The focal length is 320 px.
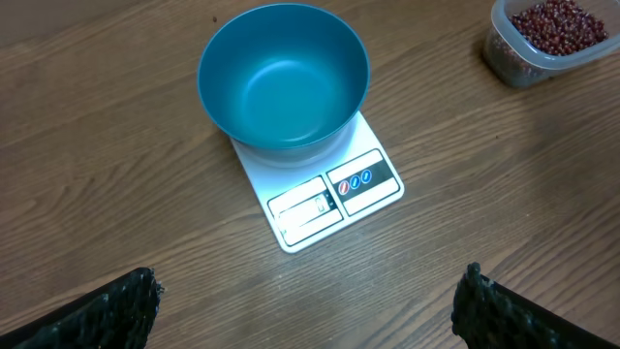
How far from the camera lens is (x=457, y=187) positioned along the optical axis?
0.368 metres

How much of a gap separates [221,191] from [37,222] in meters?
0.215

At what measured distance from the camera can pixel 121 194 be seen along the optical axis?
37.1cm

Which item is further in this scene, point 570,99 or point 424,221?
point 570,99

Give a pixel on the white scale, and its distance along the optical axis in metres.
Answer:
(333,198), 0.347 metres

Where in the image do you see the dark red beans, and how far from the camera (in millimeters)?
(556,22), 394 millimeters

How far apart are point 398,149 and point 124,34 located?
42.1cm

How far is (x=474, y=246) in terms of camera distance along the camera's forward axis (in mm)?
345

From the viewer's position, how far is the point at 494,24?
0.366 m

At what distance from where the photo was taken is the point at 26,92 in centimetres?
42.2

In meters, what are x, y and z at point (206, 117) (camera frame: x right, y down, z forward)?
(-0.134, -0.074, 0.404)

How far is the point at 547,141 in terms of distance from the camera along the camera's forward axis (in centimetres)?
38.6

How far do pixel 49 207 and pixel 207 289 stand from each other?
0.217 metres

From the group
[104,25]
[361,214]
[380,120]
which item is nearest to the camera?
[361,214]

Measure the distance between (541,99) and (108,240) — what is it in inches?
21.99

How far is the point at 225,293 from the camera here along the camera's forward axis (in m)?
0.332

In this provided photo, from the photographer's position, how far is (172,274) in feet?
1.114

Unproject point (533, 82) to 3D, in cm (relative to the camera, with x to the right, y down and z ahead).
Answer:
(28.2, -11.7, 39.5)

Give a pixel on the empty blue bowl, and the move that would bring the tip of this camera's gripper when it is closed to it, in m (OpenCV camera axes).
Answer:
(282, 79), offset (-0.033, -0.146, 0.274)

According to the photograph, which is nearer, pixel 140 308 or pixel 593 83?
pixel 140 308
